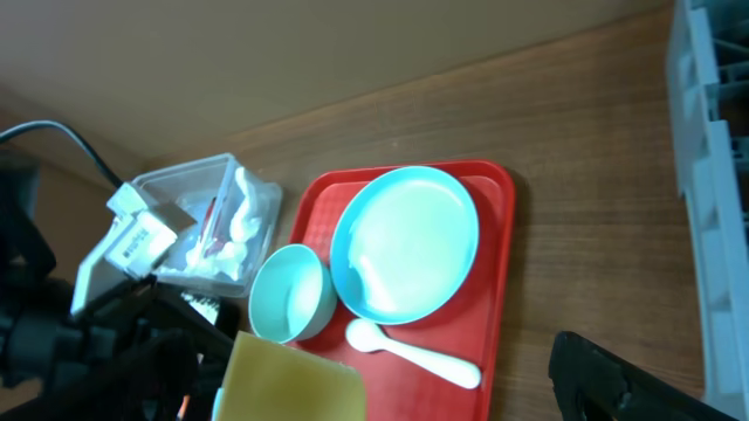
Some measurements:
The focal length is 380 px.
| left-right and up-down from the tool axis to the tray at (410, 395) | right: 3.7 centimetres, then down: 24.4 centimetres |
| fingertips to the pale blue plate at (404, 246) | 34.4 centimetres |
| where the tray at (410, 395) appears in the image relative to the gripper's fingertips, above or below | below |
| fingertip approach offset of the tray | 18.6 centimetres |
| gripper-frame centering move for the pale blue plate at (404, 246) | right: 3.7 centimetres, then down: 14.8 centimetres |
